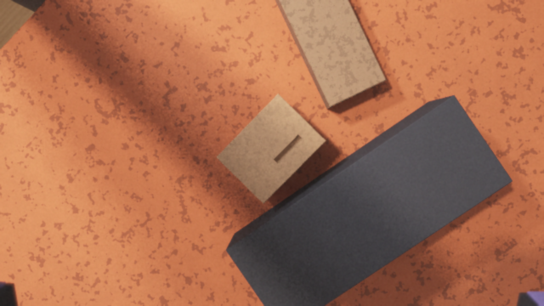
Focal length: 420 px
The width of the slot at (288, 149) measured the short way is 0.5 centimetres.
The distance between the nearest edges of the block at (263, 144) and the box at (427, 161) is 1.3 centimetres.
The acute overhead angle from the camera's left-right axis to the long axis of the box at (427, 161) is 35 degrees.
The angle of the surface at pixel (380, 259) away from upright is 90 degrees.
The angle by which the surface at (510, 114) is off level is 0 degrees.
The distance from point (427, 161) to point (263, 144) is 12.8 centimetres.
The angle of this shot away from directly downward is 3 degrees.
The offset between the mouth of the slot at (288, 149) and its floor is 0.4 centimetres.
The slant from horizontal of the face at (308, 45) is 1 degree.
